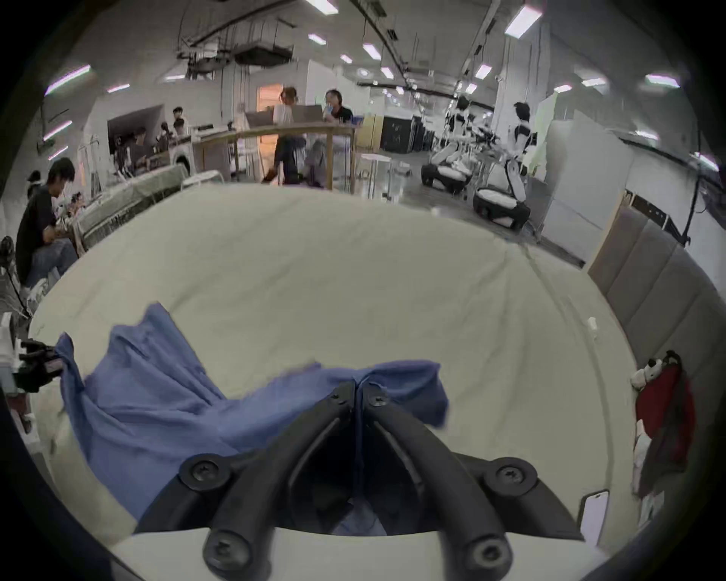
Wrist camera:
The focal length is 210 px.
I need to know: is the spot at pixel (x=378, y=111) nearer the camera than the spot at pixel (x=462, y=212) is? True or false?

false

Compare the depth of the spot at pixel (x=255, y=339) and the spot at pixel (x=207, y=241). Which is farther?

That's the spot at pixel (x=207, y=241).

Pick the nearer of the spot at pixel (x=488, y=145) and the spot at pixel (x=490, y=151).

The spot at pixel (x=488, y=145), I think.

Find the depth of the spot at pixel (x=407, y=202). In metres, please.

Around 2.22 m.

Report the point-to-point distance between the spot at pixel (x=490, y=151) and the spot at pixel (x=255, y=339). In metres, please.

~3.58 m

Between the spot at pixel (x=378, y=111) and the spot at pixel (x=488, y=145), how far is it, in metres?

It comes to 5.72 m.

